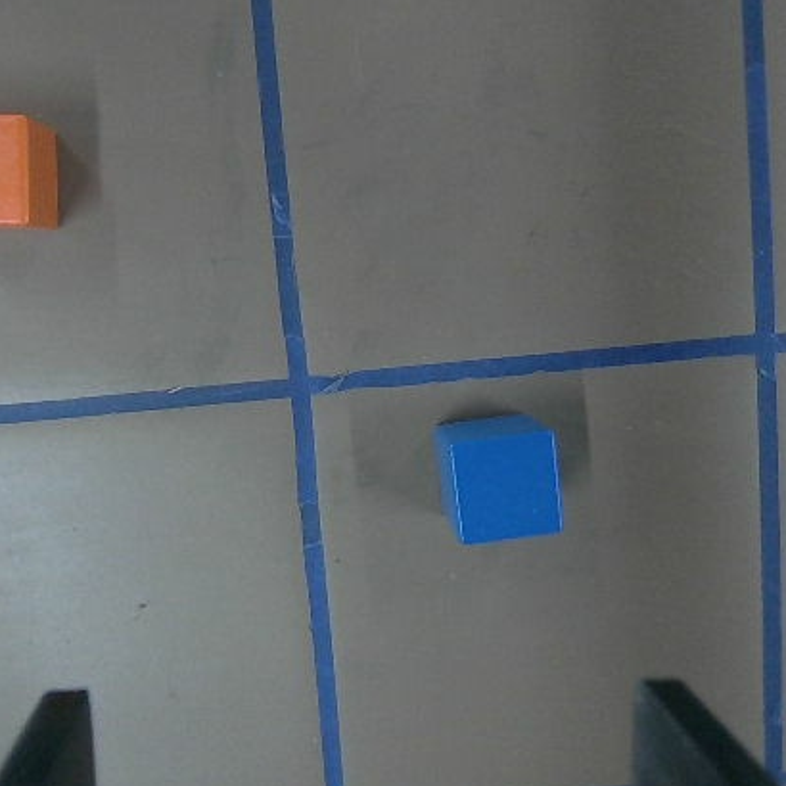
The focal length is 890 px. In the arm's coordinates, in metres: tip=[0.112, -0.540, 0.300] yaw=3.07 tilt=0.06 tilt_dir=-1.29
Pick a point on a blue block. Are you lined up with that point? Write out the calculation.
Blue block: pixel (499, 461)
Going straight down, the gripper lands at: (328, 460)
Gap right in the image ~ 0.078 m
Gap up in the image ~ 0.006 m
Image right, in the arm's axes = (cos(yaw), sin(yaw)) = (cos(3.07), sin(3.07)) = (-0.997, 0.072)
Image up, in the arm's axes = (-sin(yaw), cos(yaw)) = (-0.072, -0.997)
Move = gap right * image right + gap up * image up = 0.078 * (-0.997, 0.072) + 0.006 * (-0.072, -0.997) = (-0.078, 0.000) m
New position = tip + move = (0.112, -0.540) + (-0.078, 0.000) = (0.034, -0.540) m
Distance to move = sqrt((-0.078)**2 + 0.000**2) = 0.078 m
Lined up (within 0.02 m)? 0.078 >= 0.02, so no
